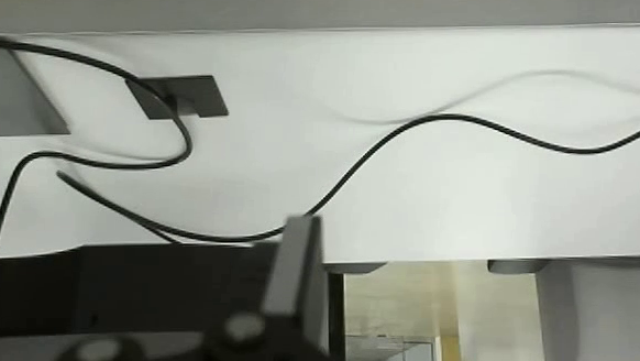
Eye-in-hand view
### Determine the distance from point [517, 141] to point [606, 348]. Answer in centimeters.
~76.1 cm.

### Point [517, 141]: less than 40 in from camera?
Yep.

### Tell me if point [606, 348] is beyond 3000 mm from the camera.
Nope.

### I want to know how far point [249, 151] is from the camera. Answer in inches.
~33.0 in.

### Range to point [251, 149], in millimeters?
~839 mm.

